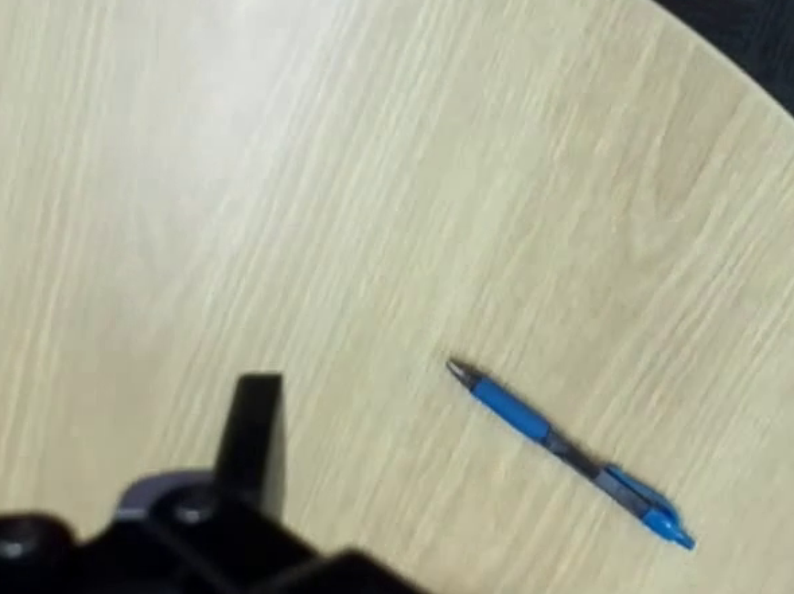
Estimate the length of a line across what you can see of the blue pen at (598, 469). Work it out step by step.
Real size ≈ 14.2 cm
Opposite edges: (451, 359), (695, 542)
Apparent size = √((695 − 451)² + (542 − 359)²) = 305 px
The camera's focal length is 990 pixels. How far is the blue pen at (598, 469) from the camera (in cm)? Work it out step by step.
Depth = focal length × real size ÷ apparent size = 990 × 14.2 ÷ 305 = 46.1 cm
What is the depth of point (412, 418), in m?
0.461
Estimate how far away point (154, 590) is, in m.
0.110
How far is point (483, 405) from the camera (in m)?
0.454
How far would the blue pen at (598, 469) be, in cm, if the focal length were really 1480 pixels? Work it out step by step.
Depth = focal length × real size ÷ apparent size = 1480 × 14.2 ÷ 305 = 68.9 cm
